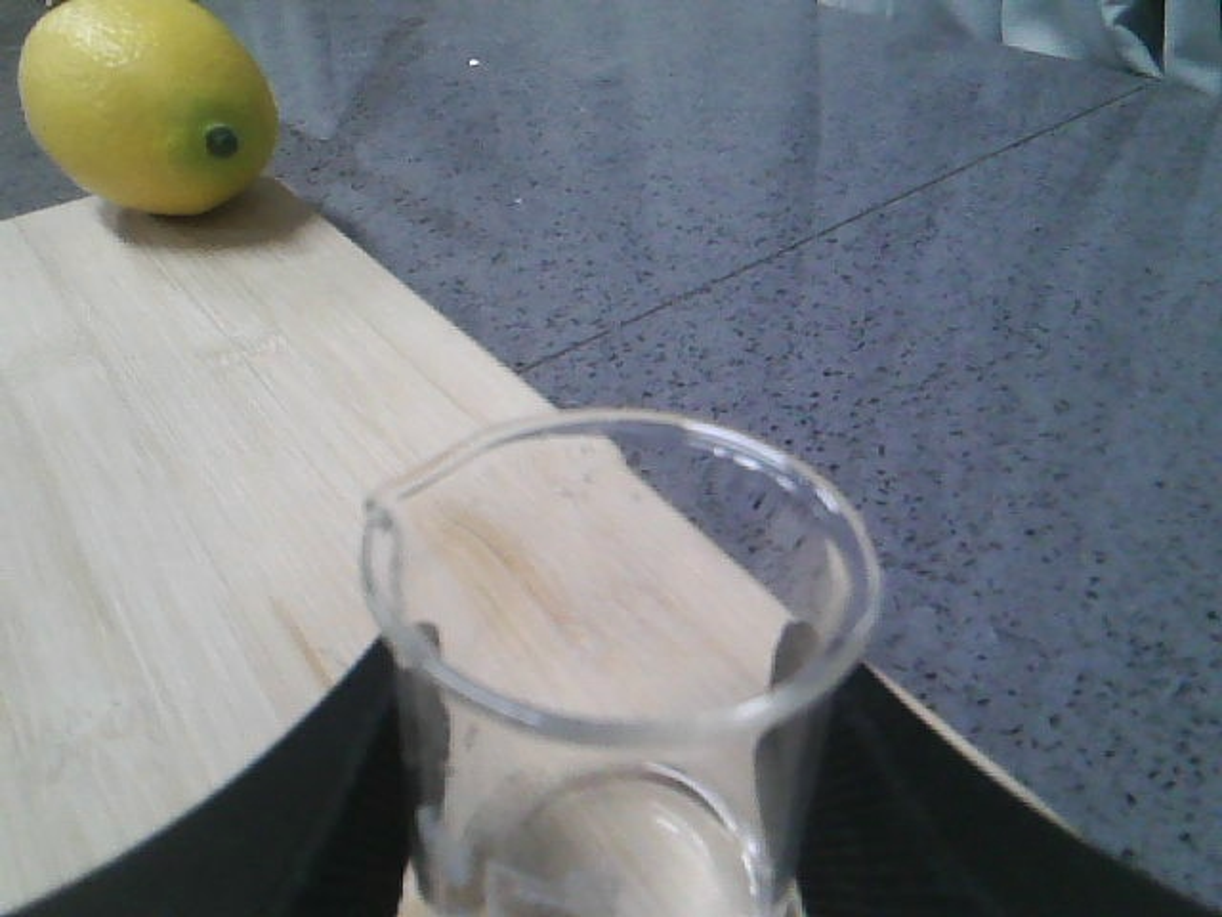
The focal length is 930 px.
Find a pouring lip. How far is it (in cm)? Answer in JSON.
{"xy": [829, 667], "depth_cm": 10.0}
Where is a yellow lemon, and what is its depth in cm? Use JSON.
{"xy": [146, 100], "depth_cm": 25.6}
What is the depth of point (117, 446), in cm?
20.9
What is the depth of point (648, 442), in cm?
22.5
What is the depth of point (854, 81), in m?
0.427
